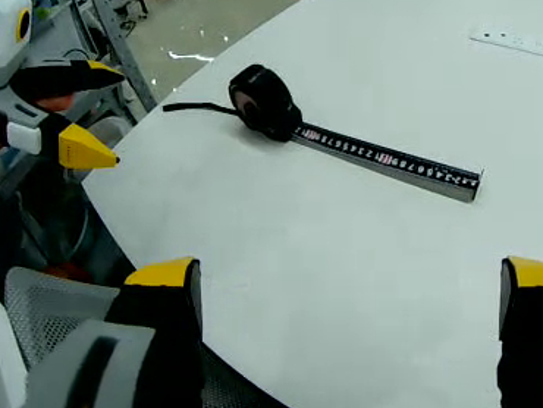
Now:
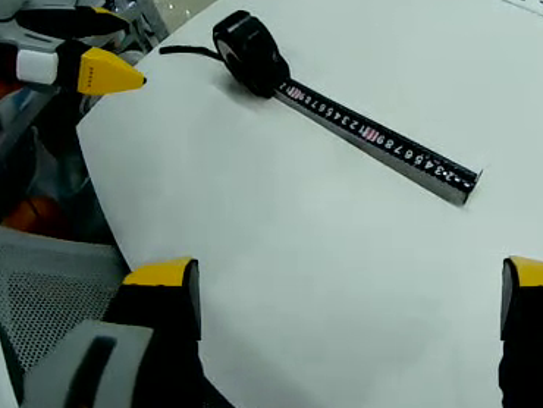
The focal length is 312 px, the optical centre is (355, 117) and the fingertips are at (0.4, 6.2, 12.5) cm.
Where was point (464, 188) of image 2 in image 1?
[471, 186]
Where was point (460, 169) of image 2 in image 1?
[465, 173]
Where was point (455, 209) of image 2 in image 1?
[465, 205]
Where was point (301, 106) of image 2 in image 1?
[318, 144]
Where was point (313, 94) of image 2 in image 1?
[328, 133]
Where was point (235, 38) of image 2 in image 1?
[255, 88]
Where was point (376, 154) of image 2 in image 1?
[391, 174]
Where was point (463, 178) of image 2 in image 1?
[469, 179]
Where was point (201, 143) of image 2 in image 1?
[225, 185]
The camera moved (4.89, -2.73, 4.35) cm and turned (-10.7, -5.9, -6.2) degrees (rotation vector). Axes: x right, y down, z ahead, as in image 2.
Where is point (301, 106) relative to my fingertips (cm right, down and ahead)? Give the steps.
In image 1: (318, 144)
Lens distortion: small
Corrected for the turn = (318, 144) rotated by (10.7, 5.9, 6.2) degrees = (351, 83)
Disparity in x = 351 - 301 = 50 px
Pixels from centre = 351 - 355 = -4 px
Depth = (focal length * move right - pixels from centre * move ahead) / disparity = (312 * 4.89 - (-4) * 4.35) / 50 = (1525.68 - (-17.4)) / 50 = 1543.08 / 50 = 30.9 cm
Right of the camera = (x - centre x) * depth / focal length = (301 - 355) * 30.9 / 312 = -5.3 cm
Down from the camera = (y - centre y) * depth / focal length = (106 - 117) * 30.9 / 312 = -1.1 cm
From the fingertips = (right, down, depth) - fingertips = (-5.3, -1.1, 30.9) - (0.4, 6.2, 12.5) = (-5.7, -7.3, 18.4) cm
Between the fingers? no
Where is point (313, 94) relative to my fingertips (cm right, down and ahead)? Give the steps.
In image 1: (328, 133)
Lens distortion: small
Corrected for the turn = (328, 133) rotated by (10.7, 5.9, 6.2) degrees = (362, 73)
Disparity in x = 362 - 313 = 49 px
Pixels from centre = 362 - 355 = 7 px
Depth = (focal length * move right - pixels from centre * move ahead) / disparity = (312 * 4.89 - 7 * 4.35) / 49 = (1525.68 - 30.45) / 49 = 1495.23 / 49 = 30.5 cm
Right of the camera = (x - centre x) * depth / focal length = (313 - 355) * 30.5 / 312 = -4.1 cm
Down from the camera = (y - centre y) * depth / focal length = (94 - 117) * 30.5 / 312 = -2.2 cm
From the fingertips = (right, down, depth) - fingertips = (-4.1, -2.2, 30.5) - (0.4, 6.2, 12.5) = (-4.5, -8.4, 18.0) cm
Between the fingers? no
